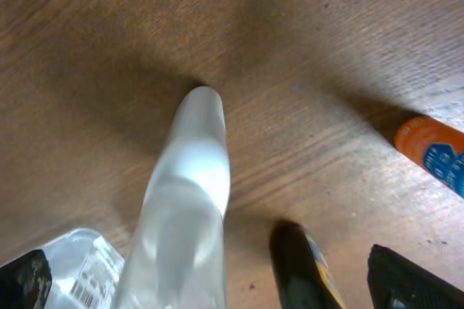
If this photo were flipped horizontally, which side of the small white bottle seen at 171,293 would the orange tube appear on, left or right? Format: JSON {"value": "left"}
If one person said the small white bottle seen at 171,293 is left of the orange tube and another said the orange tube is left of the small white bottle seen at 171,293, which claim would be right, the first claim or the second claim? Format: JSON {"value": "the first claim"}
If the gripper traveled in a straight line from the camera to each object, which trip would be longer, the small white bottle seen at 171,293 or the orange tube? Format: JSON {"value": "the orange tube"}
